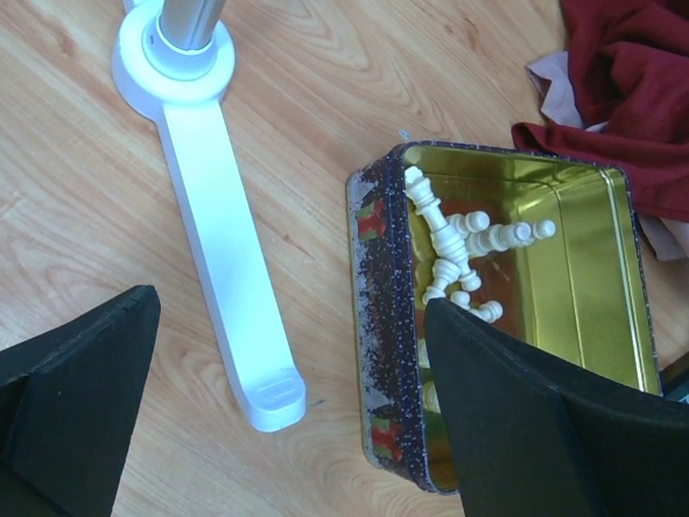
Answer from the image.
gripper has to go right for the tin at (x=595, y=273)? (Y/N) Y.
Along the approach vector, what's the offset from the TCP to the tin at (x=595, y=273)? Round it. Around 5 inches to go.
